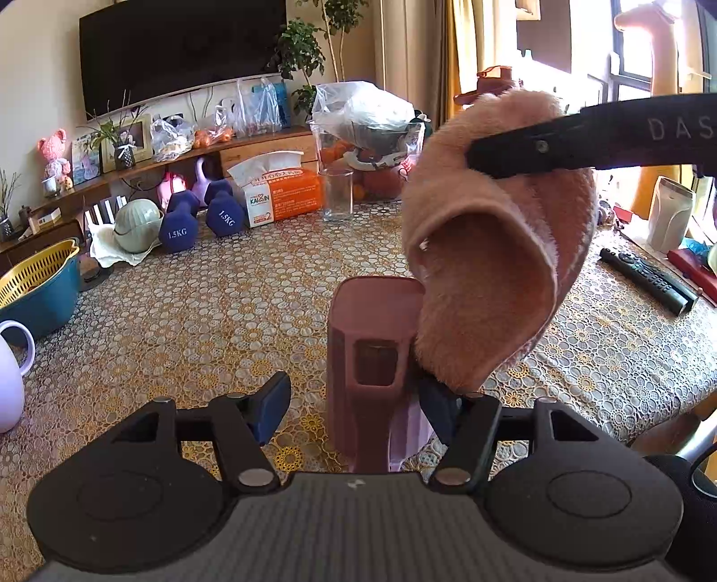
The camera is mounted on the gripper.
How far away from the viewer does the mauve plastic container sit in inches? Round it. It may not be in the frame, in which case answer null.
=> 6 inches
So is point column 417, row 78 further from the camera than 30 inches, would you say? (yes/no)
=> yes
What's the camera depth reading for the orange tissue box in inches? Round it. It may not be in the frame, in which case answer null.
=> 20 inches
